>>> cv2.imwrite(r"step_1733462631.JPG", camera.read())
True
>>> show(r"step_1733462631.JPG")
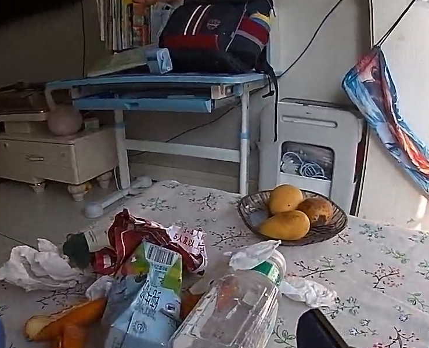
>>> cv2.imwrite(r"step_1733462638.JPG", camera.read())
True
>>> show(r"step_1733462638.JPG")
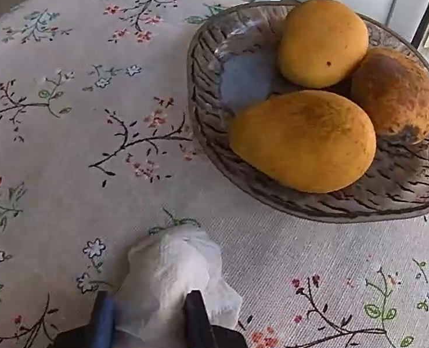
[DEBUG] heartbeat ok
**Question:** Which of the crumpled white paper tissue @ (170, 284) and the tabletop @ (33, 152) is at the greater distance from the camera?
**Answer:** the tabletop

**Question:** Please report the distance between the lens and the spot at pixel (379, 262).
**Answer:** about 13.9 cm

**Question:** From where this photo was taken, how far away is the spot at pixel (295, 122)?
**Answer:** about 13.1 cm

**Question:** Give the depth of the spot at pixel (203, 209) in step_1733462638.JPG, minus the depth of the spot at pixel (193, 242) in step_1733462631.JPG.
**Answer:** -22.9 cm

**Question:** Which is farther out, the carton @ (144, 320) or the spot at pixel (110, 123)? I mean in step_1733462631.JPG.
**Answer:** the spot at pixel (110, 123)

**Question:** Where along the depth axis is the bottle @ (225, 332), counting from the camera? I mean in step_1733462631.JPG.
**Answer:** about 22.5 cm

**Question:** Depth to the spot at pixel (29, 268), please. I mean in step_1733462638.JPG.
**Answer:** about 13.0 cm

